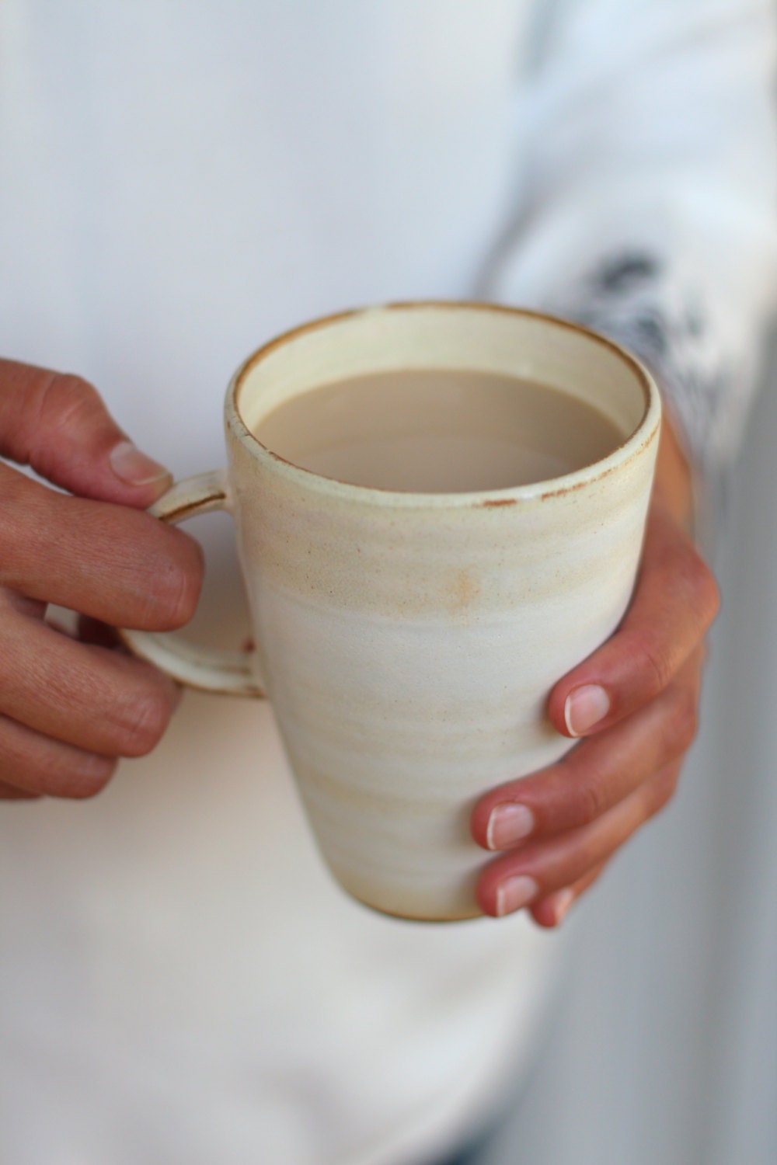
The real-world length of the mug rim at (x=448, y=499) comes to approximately 9 cm.
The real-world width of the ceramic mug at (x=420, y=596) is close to 10 cm.
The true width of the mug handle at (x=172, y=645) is 3 cm.
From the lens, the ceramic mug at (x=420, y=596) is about 30 cm away.
